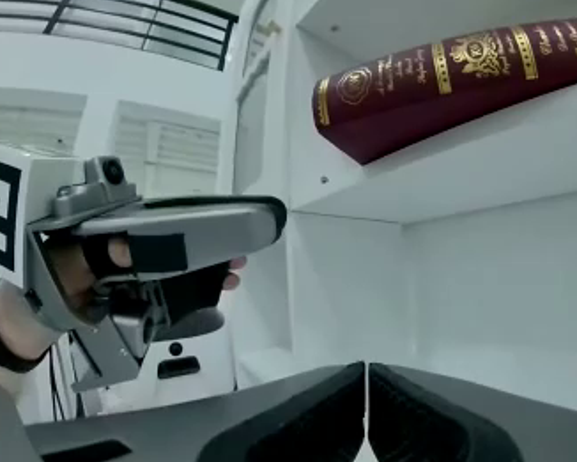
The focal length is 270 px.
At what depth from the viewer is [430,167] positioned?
18.8cm

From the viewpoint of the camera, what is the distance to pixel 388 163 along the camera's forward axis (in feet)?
0.667

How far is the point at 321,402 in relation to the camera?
0.073 meters

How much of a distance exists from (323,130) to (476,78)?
101 millimetres

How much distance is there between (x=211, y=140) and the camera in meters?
2.633

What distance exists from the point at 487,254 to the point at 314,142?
308 millimetres

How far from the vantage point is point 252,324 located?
1.898 ft

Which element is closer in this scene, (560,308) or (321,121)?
(321,121)

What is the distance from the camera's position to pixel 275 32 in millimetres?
428

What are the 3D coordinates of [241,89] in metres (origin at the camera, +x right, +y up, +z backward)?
(-0.114, 0.307, -0.571)

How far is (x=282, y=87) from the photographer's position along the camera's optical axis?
1.237ft

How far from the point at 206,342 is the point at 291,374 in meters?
0.771

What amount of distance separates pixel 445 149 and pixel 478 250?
265 millimetres

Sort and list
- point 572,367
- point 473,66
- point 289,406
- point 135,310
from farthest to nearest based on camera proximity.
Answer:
point 572,367, point 135,310, point 473,66, point 289,406

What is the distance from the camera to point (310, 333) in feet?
1.111

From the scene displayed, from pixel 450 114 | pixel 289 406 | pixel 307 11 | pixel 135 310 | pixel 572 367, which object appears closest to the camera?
pixel 289 406

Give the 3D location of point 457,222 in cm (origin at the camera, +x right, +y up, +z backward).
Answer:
(26.4, 1.6, -36.6)

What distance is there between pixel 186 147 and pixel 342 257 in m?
2.787

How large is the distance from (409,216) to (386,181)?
195 millimetres

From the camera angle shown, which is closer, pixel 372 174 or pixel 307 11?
pixel 372 174

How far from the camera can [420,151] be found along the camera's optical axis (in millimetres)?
174

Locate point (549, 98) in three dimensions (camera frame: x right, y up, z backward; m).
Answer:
(0.136, 0.077, -0.092)

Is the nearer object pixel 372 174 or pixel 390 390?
pixel 390 390
